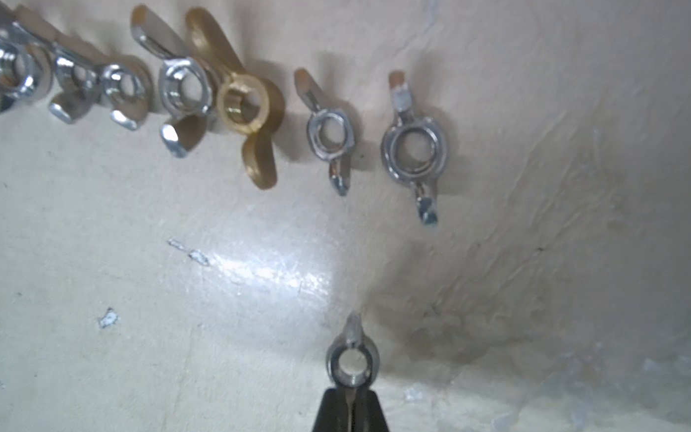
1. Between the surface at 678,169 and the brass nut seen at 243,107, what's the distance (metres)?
Around 0.134 m.
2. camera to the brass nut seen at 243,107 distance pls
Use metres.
Somewhere near 0.110 m.
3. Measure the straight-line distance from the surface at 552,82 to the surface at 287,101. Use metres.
About 0.083 m apart.
